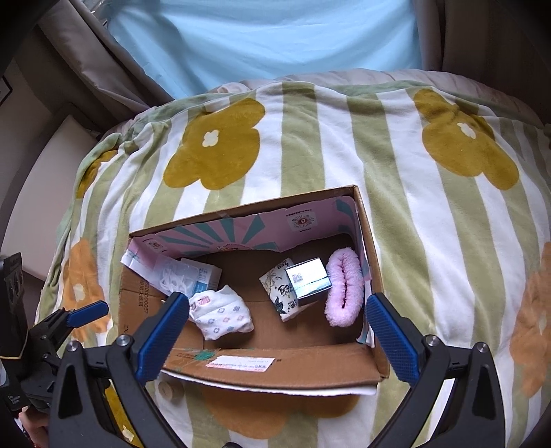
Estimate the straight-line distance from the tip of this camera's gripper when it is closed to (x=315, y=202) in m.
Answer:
0.10

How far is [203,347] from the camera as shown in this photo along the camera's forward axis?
0.874 feet

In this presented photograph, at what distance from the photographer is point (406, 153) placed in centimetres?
29.6

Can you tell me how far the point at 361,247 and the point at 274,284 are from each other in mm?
115

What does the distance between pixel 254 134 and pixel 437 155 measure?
34.9cm

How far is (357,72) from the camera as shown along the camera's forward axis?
44.1cm

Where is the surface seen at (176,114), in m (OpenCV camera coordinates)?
(-0.301, -0.366, 0.514)

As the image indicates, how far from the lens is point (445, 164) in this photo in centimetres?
25.6

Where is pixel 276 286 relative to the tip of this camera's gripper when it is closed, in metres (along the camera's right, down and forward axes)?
(-0.001, 0.025, 0.120)

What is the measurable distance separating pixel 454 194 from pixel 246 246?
1.088 ft

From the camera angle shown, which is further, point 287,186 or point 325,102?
point 325,102

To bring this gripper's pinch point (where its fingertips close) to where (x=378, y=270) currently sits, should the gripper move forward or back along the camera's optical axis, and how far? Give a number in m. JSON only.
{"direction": "forward", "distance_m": 0.019}

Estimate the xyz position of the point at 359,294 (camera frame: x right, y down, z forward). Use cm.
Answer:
(8.1, 5.8, 18.9)

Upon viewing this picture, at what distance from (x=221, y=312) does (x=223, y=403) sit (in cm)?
15.0

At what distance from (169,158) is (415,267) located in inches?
21.82

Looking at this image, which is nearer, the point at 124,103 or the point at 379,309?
the point at 379,309

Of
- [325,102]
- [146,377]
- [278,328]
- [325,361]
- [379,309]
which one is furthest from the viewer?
[325,102]

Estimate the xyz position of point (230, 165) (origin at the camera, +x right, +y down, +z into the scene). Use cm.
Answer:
(-8.8, -13.4, 38.3)

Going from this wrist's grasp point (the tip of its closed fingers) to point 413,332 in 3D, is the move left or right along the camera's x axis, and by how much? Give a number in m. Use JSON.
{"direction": "right", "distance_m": 0.057}

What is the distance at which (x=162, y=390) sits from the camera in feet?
0.74

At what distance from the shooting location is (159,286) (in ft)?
0.95

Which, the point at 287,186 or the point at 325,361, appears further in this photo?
the point at 287,186

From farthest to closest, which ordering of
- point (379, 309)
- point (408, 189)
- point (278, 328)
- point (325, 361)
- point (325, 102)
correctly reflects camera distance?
1. point (325, 102)
2. point (408, 189)
3. point (278, 328)
4. point (325, 361)
5. point (379, 309)

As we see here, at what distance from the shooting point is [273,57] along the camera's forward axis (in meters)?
0.59

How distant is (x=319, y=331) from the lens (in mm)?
232

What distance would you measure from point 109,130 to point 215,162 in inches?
27.90

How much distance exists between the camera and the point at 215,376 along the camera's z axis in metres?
0.16
